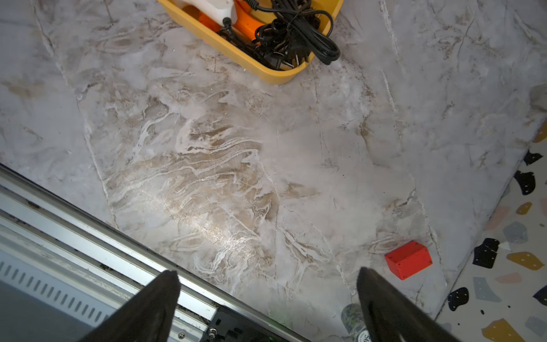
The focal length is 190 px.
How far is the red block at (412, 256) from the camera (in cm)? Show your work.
True size ≈ 6.4 cm
Edge pixels: (390, 269), (427, 249)
Apparent size = √((427 − 390)² + (269 − 249)²) = 42 px
Distance from the camera = focal length × true size / apparent size = 190 × 6.4 / 42 = 29.0 cm
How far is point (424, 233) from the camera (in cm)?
33.1
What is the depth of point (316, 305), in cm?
32.1
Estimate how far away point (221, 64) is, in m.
0.293
